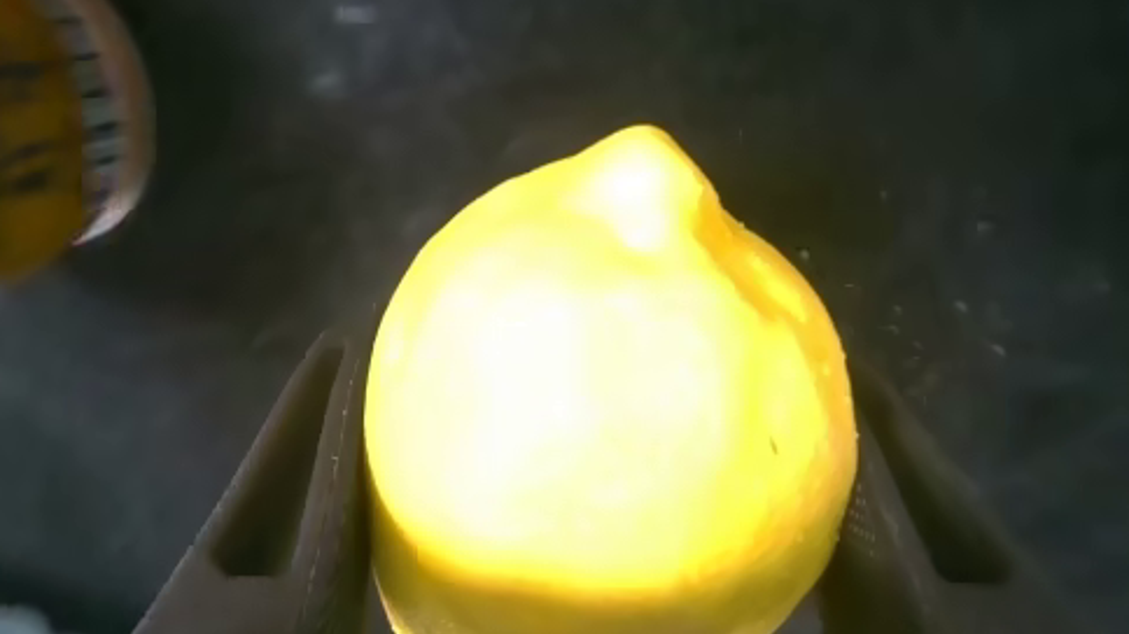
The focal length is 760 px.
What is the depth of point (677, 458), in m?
0.083
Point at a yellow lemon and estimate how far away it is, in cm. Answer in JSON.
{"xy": [609, 427], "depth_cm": 8.3}
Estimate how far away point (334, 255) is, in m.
0.155
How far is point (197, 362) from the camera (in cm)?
17.1
